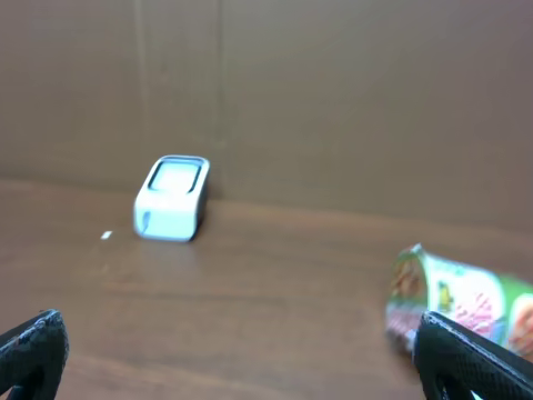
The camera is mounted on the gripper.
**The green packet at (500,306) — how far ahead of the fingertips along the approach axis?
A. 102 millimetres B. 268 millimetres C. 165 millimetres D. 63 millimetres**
C

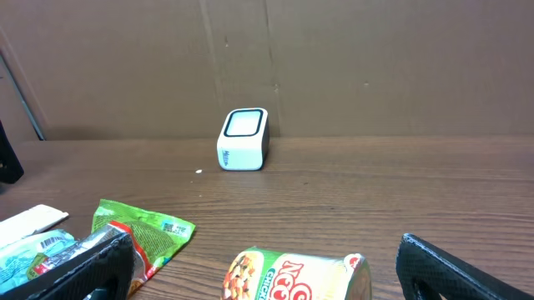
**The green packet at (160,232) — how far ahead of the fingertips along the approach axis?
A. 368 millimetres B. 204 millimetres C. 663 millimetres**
B

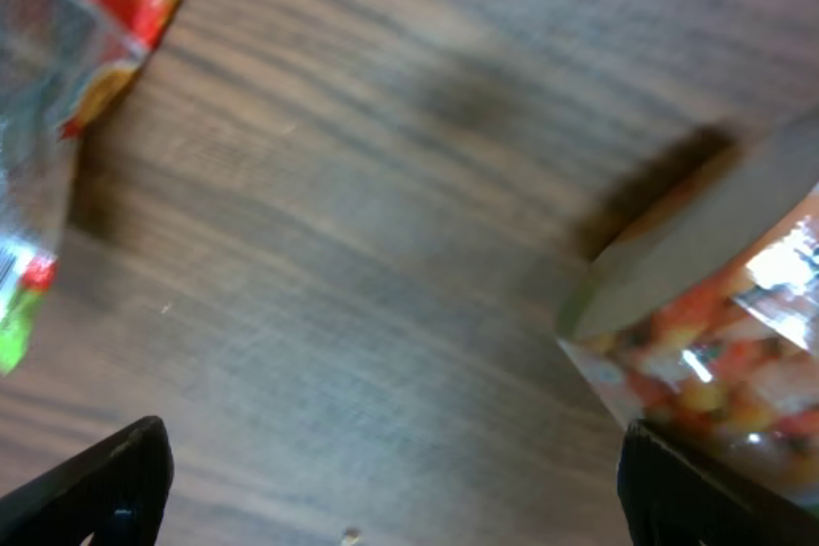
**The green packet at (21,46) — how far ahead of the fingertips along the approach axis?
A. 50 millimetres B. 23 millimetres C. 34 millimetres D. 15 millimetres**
A

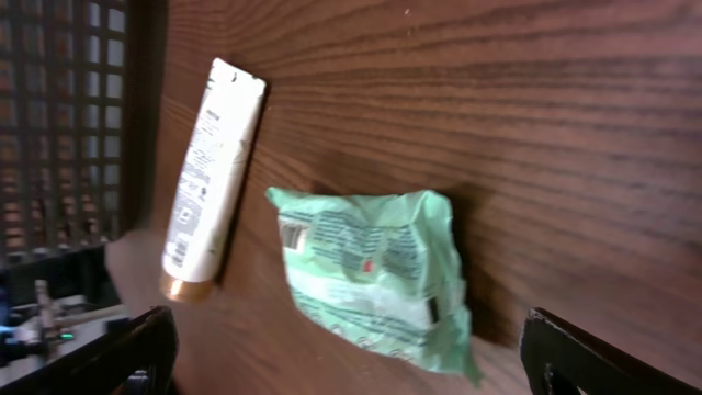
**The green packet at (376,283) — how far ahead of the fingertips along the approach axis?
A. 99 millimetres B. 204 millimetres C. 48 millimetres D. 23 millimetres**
C

